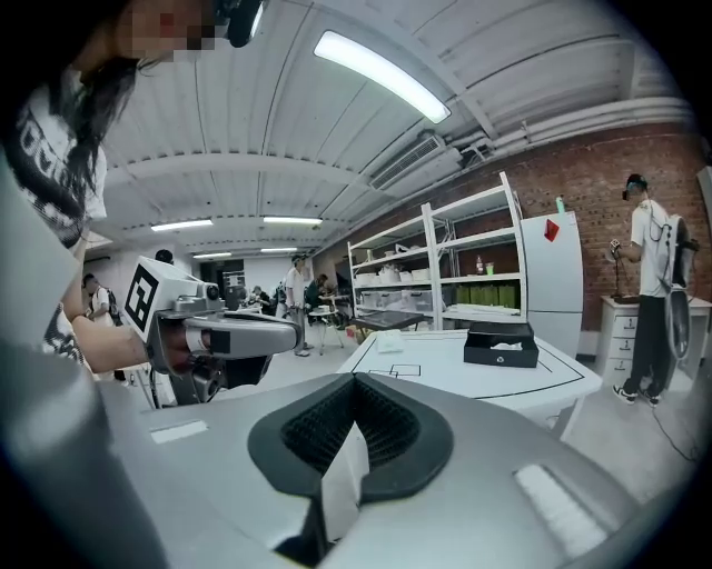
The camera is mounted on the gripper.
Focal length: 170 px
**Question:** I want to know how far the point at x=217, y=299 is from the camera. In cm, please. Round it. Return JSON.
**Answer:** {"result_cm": 18}

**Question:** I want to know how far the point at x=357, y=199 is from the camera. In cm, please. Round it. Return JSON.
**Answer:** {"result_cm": 340}

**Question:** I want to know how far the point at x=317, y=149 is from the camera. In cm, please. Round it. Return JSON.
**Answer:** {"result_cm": 184}

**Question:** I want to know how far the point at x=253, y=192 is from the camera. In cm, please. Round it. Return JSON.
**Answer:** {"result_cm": 251}

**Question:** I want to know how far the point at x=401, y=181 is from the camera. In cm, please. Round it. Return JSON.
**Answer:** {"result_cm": 228}

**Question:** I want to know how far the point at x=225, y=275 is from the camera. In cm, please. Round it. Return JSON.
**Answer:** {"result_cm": 506}

